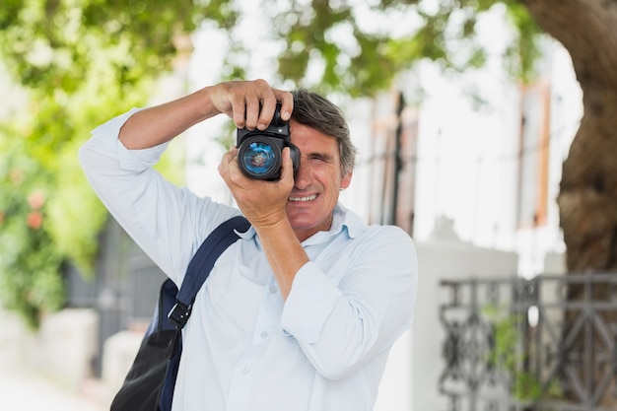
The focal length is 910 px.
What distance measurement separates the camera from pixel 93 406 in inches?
457

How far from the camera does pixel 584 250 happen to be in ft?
20.7

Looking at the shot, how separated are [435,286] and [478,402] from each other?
86 centimetres

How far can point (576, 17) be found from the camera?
5621mm

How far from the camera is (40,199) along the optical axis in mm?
14930

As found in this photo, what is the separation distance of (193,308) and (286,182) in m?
0.45

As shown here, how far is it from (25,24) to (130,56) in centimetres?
87

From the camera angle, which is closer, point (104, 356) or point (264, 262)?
point (264, 262)

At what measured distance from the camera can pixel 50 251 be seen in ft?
50.7

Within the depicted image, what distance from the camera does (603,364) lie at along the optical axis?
5734 millimetres

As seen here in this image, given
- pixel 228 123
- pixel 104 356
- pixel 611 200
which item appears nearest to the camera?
pixel 611 200

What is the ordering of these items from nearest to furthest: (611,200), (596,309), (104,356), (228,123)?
1. (596,309)
2. (611,200)
3. (228,123)
4. (104,356)

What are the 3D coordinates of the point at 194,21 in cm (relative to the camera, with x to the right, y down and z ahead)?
(-92, -148, 734)

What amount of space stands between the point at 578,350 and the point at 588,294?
3.93 feet

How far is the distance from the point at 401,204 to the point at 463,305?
3.44 metres

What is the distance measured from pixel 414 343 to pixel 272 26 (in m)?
3.64

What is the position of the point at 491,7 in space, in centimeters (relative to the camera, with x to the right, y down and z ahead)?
(167, -181, 834)

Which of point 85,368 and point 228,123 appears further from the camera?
point 85,368

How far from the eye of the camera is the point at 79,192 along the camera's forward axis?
1409 cm

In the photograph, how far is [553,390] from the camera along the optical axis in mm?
5984

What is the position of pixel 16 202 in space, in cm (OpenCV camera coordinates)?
(-509, -5, 1590)

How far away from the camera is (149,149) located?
7.66ft
